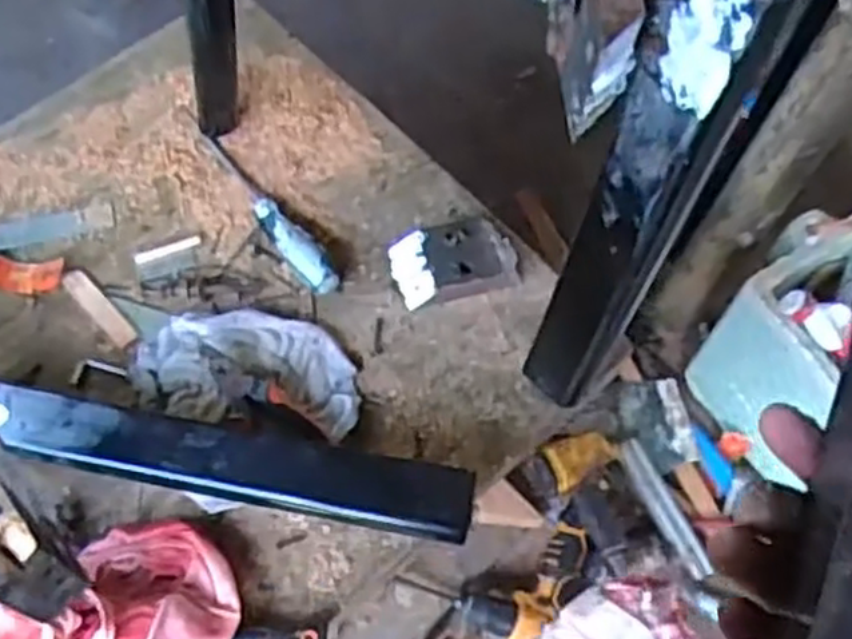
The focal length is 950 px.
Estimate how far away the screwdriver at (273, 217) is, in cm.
85.3
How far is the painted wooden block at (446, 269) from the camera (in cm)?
83.2
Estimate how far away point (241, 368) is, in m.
0.762
